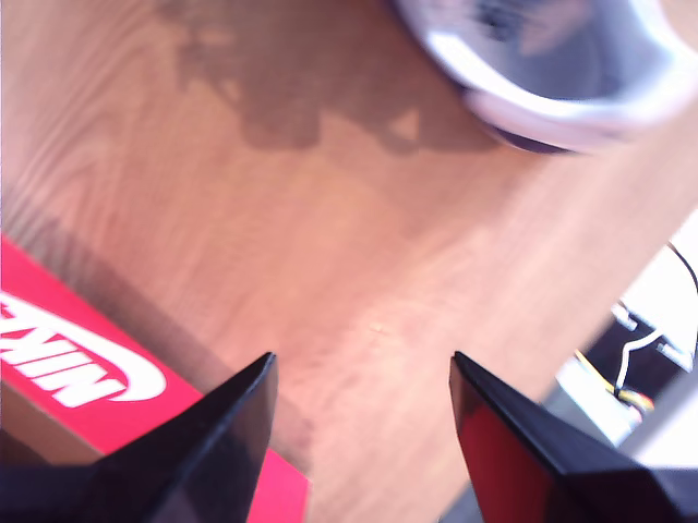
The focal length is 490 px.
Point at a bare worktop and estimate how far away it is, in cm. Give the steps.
Location: (328, 241)
Endpoints: (45, 261), (647, 261)
Size in the image = 647 - 45 = 602 px
True size ≈ 33.9 cm
Depth = focal length * true size / size in the image = 490 * 33.9 / 602 = 27.6 cm
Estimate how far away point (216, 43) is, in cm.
26.0
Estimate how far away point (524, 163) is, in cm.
26.3
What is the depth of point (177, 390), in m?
0.267
